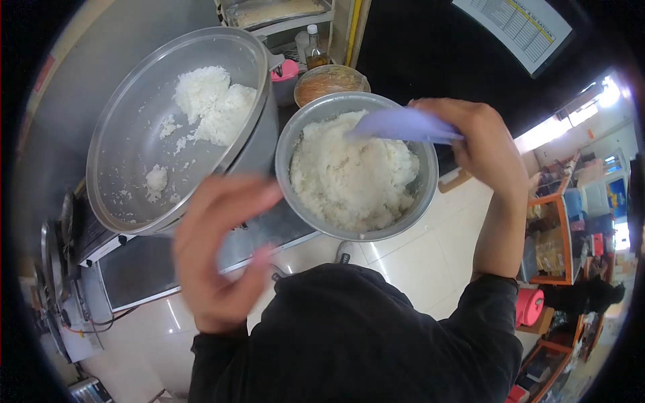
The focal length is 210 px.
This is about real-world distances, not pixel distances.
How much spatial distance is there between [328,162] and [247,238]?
1.219 feet

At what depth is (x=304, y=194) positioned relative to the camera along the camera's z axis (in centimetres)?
46.2

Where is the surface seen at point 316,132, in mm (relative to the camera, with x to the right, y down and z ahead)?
(-28, -167, 463)

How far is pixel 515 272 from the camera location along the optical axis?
8.41 inches

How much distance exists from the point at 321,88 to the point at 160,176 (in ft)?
1.726

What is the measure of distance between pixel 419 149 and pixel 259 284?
469mm

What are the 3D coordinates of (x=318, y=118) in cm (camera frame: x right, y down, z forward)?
(-2.6, -22.6, 51.0)

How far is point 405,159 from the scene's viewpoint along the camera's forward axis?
454mm

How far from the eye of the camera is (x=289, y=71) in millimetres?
562

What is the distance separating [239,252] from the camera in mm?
606

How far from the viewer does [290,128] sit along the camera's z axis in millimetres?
431

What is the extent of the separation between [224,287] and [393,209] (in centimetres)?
43.3

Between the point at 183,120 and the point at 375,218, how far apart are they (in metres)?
0.611

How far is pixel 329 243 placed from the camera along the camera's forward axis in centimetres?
165.7

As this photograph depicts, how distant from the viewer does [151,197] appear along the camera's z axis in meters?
0.400

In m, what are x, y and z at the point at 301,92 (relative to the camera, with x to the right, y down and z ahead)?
(-0.084, -0.347, 0.571)

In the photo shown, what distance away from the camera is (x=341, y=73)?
0.579 metres
